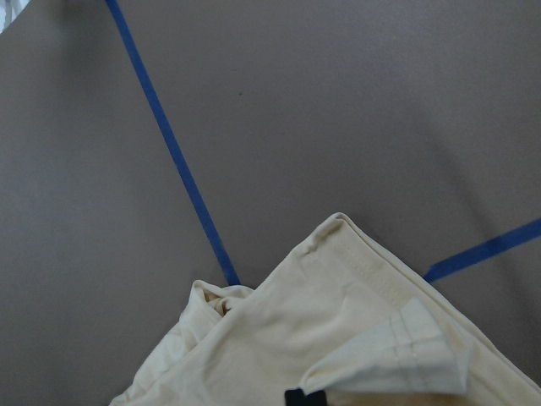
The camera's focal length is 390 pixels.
[INFO] closer to viewer the point at 138,297 vs the point at 375,206: point at 375,206
[INFO] closer to viewer the point at 320,287 vs the point at 154,90: point at 320,287
[INFO] closer to viewer the point at 307,46 vs the point at 76,90: point at 307,46
[INFO] camera-to-point at 409,48 distance (metres): 0.275
[INFO] measured distance the point at 154,90 to the point at 320,287 (metres): 0.223
